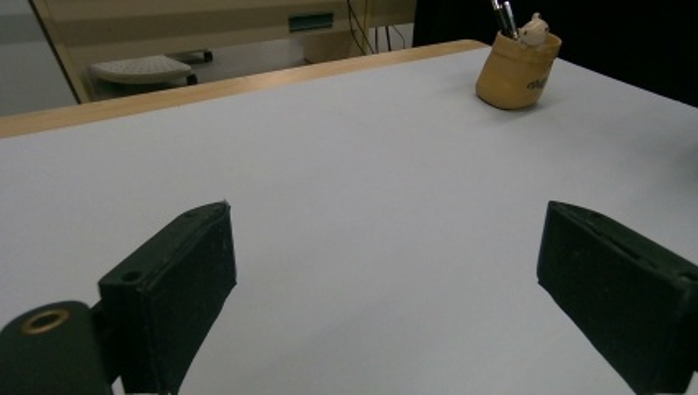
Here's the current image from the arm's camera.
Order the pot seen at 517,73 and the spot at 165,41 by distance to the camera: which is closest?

the pot seen at 517,73

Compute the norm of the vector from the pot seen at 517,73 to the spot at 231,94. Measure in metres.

0.351 m

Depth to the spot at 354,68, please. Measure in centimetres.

56.0 cm

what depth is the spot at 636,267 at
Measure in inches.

2.6 in

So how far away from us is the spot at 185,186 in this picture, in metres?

0.294 m

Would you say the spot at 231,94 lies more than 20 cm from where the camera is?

yes

